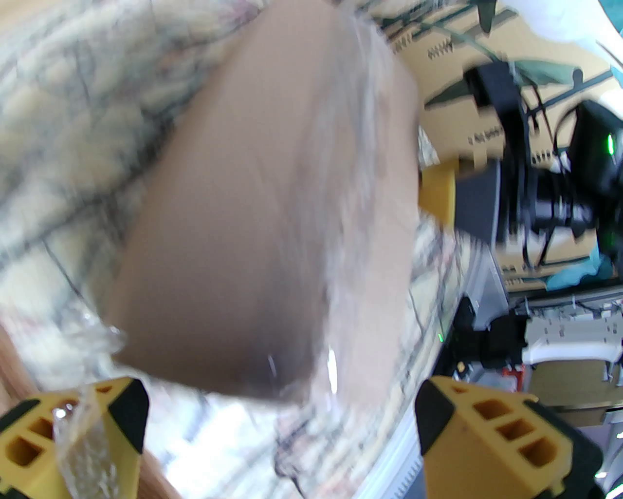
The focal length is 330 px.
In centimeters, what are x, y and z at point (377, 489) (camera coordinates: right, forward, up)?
(14.2, 35.3, -37.1)

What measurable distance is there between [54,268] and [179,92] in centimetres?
20.4

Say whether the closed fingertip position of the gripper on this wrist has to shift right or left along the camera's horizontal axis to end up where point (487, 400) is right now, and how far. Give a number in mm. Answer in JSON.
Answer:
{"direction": "right", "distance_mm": 64}

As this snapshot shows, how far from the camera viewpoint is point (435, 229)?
0.509 meters

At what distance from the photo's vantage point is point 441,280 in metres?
0.496

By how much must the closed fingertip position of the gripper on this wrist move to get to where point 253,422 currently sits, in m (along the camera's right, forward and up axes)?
(-0.023, 0.185, -0.131)

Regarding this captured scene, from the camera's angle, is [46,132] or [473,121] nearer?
[46,132]

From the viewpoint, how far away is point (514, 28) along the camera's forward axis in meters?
0.336

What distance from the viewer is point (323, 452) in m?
0.313

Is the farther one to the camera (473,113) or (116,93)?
(473,113)

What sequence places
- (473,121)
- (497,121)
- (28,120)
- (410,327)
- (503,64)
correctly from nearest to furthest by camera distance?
1. (503,64)
2. (28,120)
3. (410,327)
4. (497,121)
5. (473,121)

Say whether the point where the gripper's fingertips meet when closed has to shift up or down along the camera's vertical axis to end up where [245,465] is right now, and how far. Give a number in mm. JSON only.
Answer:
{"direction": "down", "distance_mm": 179}

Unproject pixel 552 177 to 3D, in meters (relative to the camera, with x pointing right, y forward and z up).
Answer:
(0.223, 0.189, 0.051)

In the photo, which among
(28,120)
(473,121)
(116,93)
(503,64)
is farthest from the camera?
(473,121)

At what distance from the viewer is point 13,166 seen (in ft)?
0.626

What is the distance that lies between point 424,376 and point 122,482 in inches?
18.89

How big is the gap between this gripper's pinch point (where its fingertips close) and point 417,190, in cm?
17.4

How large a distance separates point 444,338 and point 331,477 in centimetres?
29.8

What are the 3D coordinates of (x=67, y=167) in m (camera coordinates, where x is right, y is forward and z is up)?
(-0.180, 0.221, 0.060)

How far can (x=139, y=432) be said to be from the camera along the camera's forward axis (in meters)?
0.082

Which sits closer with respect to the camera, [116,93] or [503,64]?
[503,64]

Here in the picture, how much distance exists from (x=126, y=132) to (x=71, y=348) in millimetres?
190

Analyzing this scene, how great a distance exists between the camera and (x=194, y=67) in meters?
0.303

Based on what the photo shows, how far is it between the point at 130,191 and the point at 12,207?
11.0cm

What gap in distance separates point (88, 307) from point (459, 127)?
2.175ft

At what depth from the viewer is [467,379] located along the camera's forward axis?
502 mm

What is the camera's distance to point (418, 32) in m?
0.461
